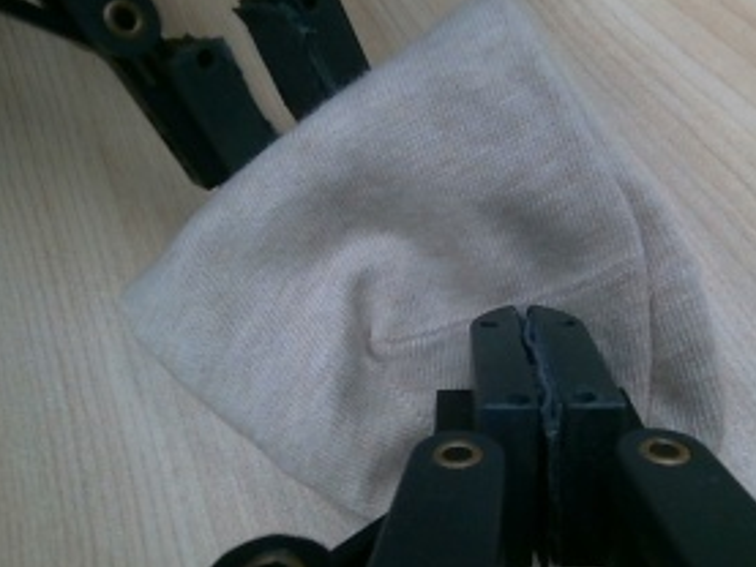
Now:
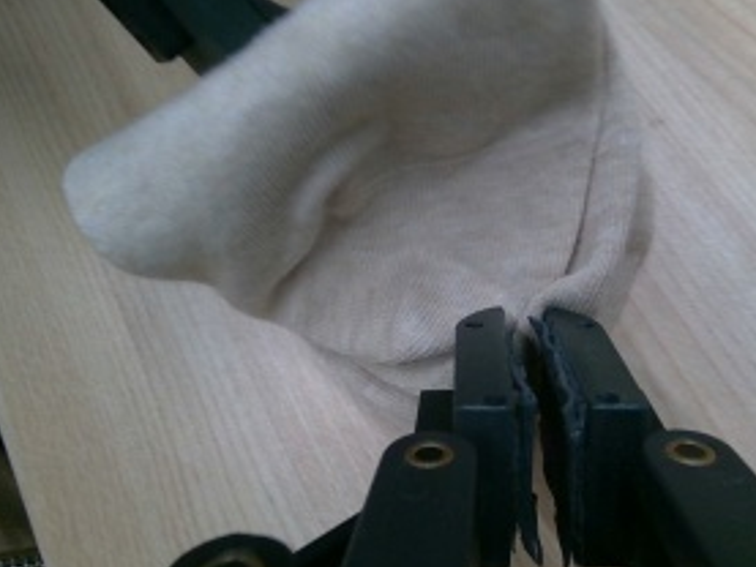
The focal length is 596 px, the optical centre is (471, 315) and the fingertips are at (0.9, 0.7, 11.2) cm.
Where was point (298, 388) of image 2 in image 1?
[243, 475]
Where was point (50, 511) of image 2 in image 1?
out of view
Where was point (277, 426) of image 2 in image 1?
[212, 515]
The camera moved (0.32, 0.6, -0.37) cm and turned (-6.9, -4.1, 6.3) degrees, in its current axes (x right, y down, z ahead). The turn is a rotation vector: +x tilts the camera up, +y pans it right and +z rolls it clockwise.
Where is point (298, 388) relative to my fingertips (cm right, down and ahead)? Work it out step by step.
In image 1: (243, 475)
Lens distortion: small
With the camera's turn undone = (243, 475) rotated by (6.9, 4.1, -6.3) degrees = (310, 418)
Parallax in y = 418 - 388 = 30 px
Pixels from centre = 418 - 315 = 103 px
Depth = (focal length × move down - pixels from centre × move ahead) / parallax = (596 × 0.6 - 103 × (-0.37)) / 30 = (357.6 - (-38.11)) / 30 = 395.71 / 30 = 13.2 cm
Right of the camera = (x - centre x) × depth / focal length = (298 - 471) × 13.2 / 596 = -3.8 cm
Down from the camera = (y - centre y) × depth / focal length = (388 - 315) × 13.2 / 596 = 1.6 cm
Offset = (right, down, depth) - fingertips = (-3.8, 1.6, 13.2) - (0.9, 0.7, 11.2) = (-4.7, 0.9, 2.0) cm
Would the fingertips close on that exact spot? no
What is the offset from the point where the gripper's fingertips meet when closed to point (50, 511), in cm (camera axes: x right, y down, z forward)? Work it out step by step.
In image 1: out of view, so can't triangulate
Estimated depth ≈ 12.4 cm
Right of the camera = (x - centre x) × depth / focal length = (50 - 471) × 12.4 / 596 = -8.8 cm
Down from the camera = (y - centre y) × depth / focal length = (511 - 315) × 12.4 / 596 = 4.1 cm
Offset = (right, down, depth) - fingertips = (-8.8, 4.1, 12.4) - (0.9, 0.7, 11.2) = (-9.7, 3.4, 1.2) cm
Would the fingertips close on that exact spot? no
